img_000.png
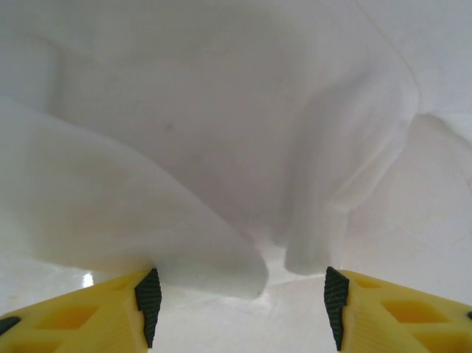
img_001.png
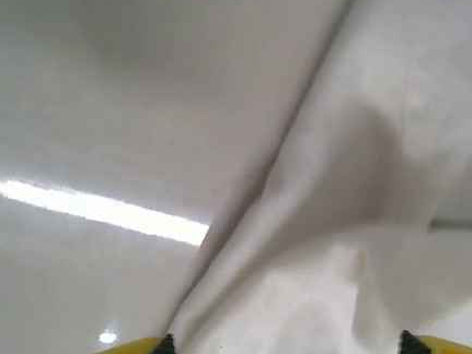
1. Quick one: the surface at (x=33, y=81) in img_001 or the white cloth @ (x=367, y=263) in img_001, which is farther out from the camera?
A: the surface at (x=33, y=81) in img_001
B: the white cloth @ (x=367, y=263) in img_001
B
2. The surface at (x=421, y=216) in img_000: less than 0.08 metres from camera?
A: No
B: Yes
A
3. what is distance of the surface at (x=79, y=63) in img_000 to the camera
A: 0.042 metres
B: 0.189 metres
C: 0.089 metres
C
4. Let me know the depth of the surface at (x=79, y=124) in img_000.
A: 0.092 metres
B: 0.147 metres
A
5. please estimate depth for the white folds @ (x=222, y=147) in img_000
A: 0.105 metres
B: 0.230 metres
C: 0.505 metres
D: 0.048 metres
A
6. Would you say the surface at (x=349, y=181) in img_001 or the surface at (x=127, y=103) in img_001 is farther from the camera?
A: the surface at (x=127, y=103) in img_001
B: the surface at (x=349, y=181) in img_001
B
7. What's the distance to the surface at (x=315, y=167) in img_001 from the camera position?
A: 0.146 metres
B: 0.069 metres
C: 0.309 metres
A
